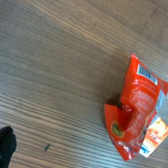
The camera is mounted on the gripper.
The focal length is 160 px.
Which way, and how far, should the hand shift sideways to be centered on the white barcode label at [147, 76]? In centimeters, please.
Answer:
Around 7.7 centimeters right.
The red packet at [140, 100] closer than 28 centimeters to the fingertips? Answer yes or no.
Answer:
yes
Report the distance the white barcode label at [147, 76] lies ahead of the fingertips along the gripper's heading. In centimeters, please.
Answer:
15.6 centimeters.
